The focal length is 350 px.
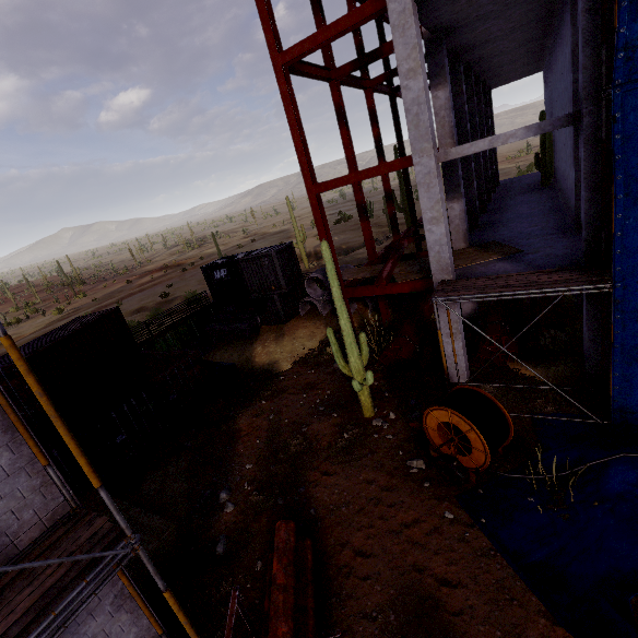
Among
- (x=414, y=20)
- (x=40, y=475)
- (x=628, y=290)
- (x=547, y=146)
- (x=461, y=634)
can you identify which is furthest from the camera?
(x=547, y=146)

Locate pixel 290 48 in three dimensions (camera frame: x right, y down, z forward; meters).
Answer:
(-0.90, -8.31, 10.75)

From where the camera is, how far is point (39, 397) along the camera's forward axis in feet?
12.2

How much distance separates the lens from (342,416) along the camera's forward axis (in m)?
12.6

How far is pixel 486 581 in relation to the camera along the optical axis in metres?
6.87

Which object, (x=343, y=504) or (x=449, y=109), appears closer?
(x=343, y=504)

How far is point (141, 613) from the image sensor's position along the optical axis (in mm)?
6260

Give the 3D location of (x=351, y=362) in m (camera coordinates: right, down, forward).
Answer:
(1.06, 1.44, 11.64)

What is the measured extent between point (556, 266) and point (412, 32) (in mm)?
7604

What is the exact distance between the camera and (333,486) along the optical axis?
9875 millimetres

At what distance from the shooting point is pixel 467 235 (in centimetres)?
1435

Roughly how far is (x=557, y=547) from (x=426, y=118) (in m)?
10.7

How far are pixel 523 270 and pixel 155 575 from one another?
1165cm

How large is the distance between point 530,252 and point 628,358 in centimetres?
493

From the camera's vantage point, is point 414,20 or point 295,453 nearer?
point 414,20

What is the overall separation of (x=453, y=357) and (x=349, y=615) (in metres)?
8.16

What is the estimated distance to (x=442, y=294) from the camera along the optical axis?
33.5 ft

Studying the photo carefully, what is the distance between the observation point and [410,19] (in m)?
9.04

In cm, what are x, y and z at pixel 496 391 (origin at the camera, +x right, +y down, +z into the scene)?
(597, 245, 1189)

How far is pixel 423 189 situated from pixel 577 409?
7.84 meters

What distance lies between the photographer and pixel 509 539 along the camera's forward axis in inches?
294

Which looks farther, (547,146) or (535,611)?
(547,146)

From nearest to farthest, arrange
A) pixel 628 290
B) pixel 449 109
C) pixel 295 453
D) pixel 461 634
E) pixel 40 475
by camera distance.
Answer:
pixel 40 475
pixel 461 634
pixel 628 290
pixel 295 453
pixel 449 109
